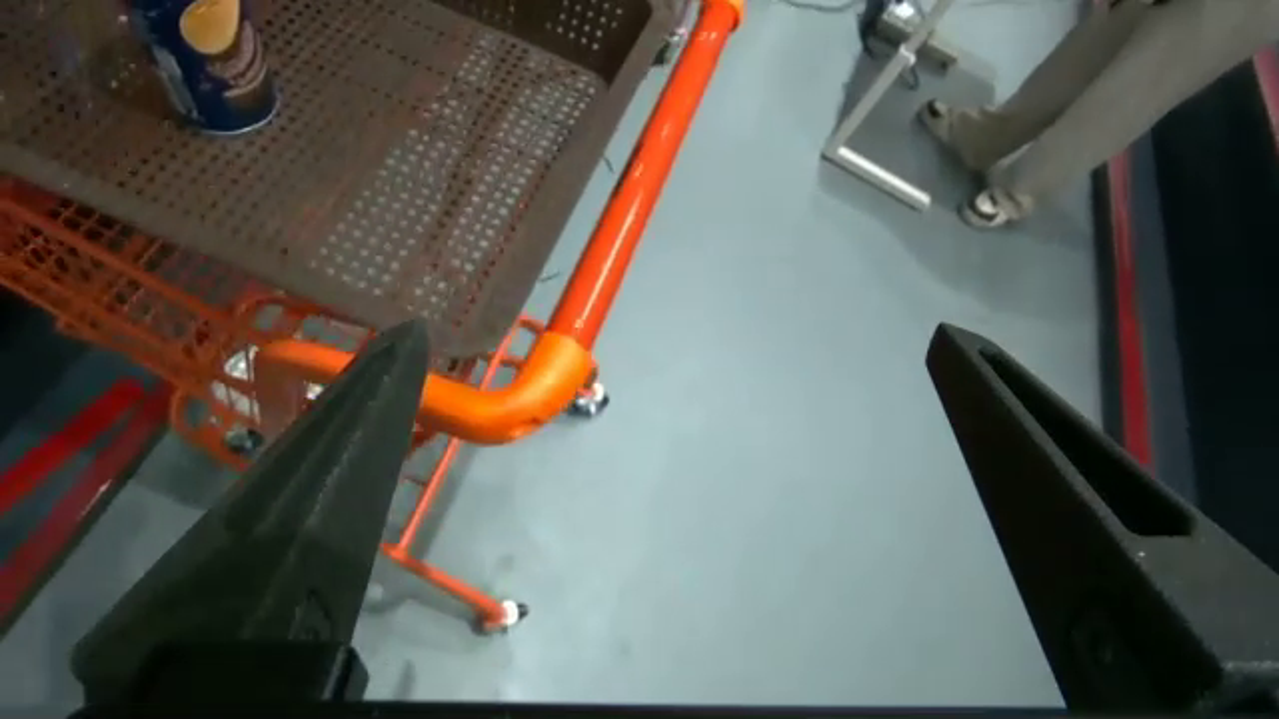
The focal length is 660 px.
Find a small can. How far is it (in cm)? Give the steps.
Pixel: (202, 38)
Endpoints: (160, 78), (257, 34)
Size in the image = sqrt((257 - 160)^2 + (78 - 34)^2) = 107 px
Physical size ≈ 6.3 cm
Depth = focal length * physical size / size in the image = 660 * 6.3 / 107 = 38.9 cm
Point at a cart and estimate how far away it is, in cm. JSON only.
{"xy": [224, 256], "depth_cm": 34.3}
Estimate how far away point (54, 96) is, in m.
0.428
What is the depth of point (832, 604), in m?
1.352
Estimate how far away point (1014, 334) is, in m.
1.838
